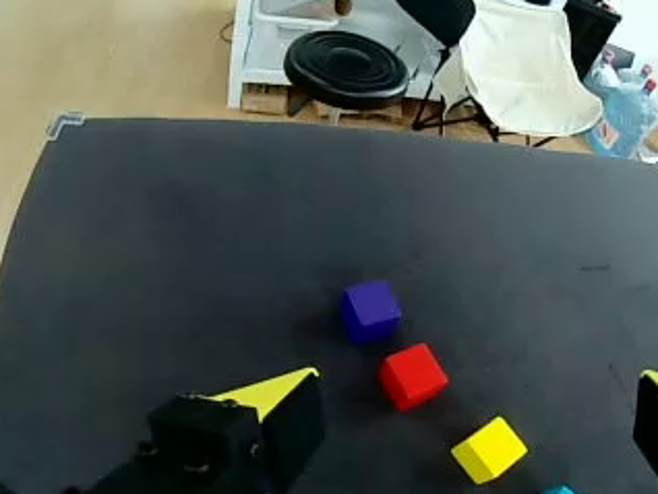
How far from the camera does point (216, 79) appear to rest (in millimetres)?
1712

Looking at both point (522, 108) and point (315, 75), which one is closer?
point (315, 75)

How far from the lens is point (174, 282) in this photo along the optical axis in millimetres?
305

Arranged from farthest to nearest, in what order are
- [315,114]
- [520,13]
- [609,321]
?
[315,114] > [520,13] > [609,321]

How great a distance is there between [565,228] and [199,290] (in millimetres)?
357

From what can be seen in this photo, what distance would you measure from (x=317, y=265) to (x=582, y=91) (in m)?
1.420

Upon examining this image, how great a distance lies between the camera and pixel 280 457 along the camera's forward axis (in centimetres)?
9.2

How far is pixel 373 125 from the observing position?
1.650 meters

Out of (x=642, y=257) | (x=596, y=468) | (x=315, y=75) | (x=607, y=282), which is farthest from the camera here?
(x=315, y=75)

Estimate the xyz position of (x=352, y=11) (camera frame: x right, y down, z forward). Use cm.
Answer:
(4.4, -104.6, 176.8)

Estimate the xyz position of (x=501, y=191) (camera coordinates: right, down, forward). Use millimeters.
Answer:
(177, -58, 422)

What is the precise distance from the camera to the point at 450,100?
4.417 feet

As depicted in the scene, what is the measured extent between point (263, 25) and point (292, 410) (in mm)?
1554

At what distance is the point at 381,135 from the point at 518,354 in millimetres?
261

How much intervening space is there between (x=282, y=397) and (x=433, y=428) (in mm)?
203

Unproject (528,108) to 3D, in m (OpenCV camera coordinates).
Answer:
(0.670, -0.485, 1.334)

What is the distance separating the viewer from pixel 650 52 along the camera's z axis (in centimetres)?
191.9

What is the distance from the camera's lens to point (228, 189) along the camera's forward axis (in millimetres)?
366

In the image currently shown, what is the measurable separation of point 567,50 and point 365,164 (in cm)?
140.1

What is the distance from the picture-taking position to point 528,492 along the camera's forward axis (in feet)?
0.782

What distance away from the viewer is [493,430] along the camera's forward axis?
238mm

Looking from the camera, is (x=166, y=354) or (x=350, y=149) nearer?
(x=166, y=354)

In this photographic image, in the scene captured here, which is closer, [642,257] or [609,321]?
[609,321]
